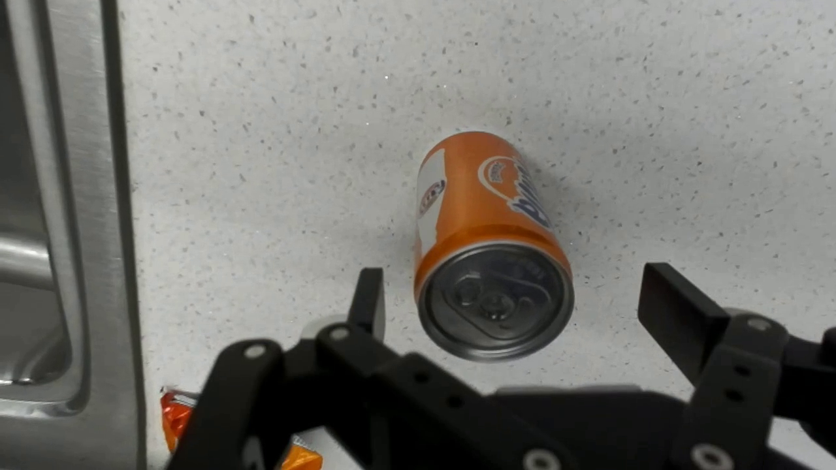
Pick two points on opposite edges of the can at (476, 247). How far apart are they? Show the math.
True size ~ 4.9 cm
Edges: (414, 256), (553, 236)
Size in pixels = sqrt((553 - 414)**2 + (256 - 236)**2) = 140 px
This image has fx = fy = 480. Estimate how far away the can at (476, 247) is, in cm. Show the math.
Distance from the camera = focal length * true size / size in pixels = 480 * 4.9 / 140 = 16.8 cm
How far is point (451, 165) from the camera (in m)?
0.21
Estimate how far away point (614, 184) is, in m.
0.25
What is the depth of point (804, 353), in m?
0.11
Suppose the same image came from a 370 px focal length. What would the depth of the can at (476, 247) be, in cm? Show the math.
Distance from the camera = focal length * true size / size in pixels = 370 * 4.9 / 140 = 13.0 cm
